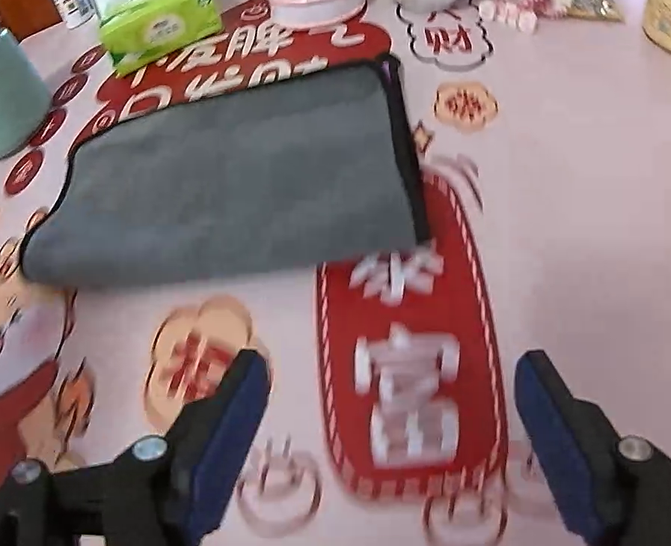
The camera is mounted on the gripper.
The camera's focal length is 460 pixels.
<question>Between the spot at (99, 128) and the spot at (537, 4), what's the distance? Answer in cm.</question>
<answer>45.5 cm</answer>
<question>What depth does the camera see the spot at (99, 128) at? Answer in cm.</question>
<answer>40.4 cm</answer>
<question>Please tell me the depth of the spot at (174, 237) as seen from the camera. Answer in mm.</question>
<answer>288 mm</answer>
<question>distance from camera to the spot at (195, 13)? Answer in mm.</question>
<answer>422 mm</answer>
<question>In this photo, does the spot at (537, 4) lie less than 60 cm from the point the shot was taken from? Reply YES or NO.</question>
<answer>YES</answer>
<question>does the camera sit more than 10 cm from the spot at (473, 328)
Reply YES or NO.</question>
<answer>YES</answer>
